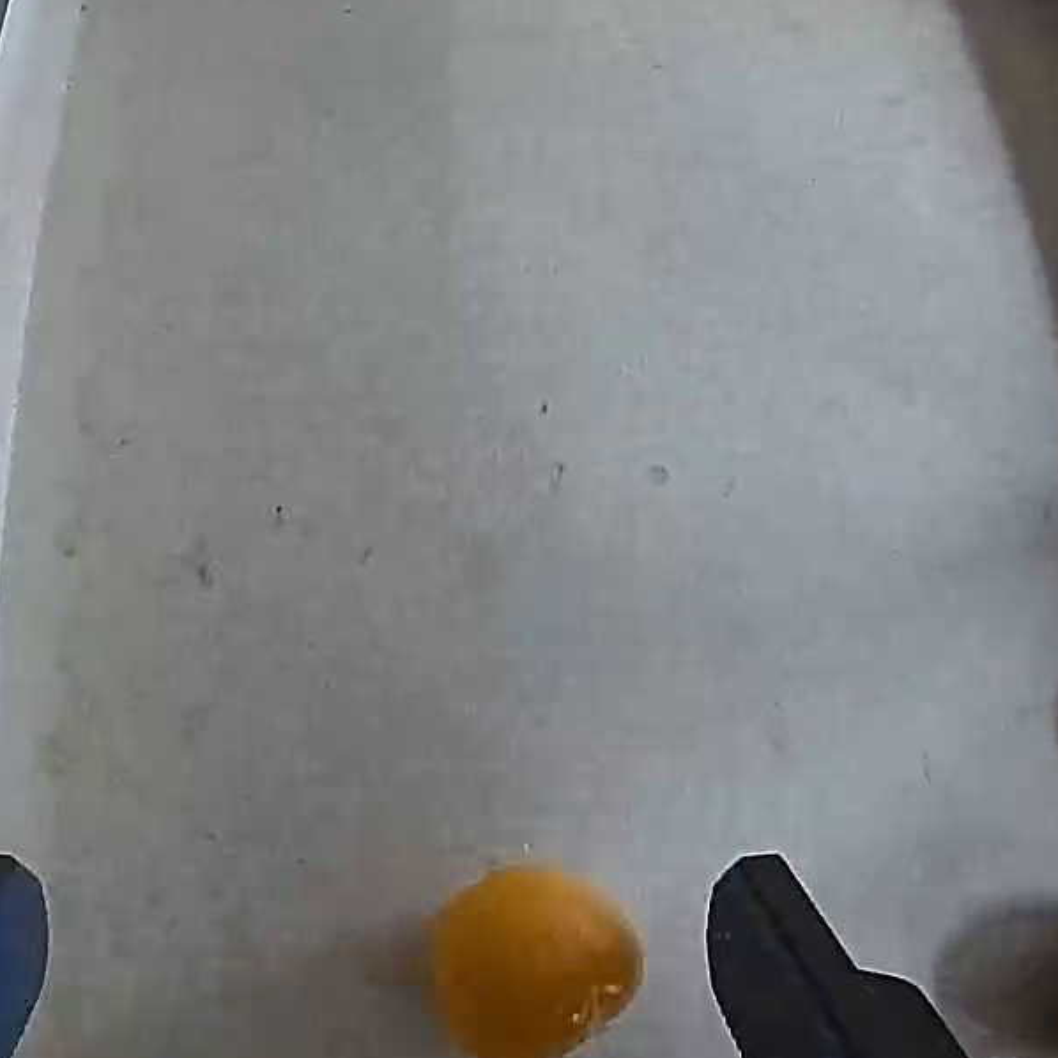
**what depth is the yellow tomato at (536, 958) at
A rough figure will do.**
Approximately 12 cm.

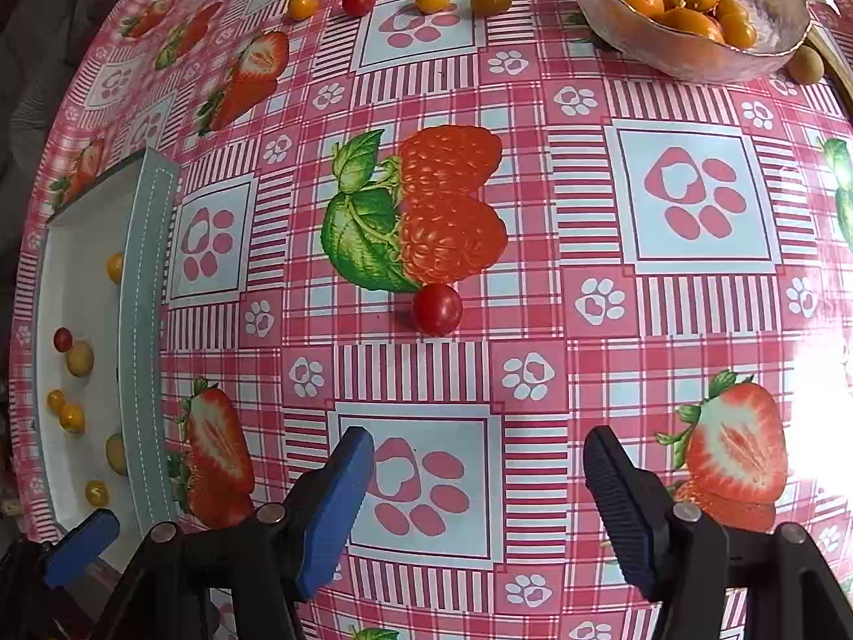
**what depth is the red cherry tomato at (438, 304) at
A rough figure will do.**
Approximately 14 cm.

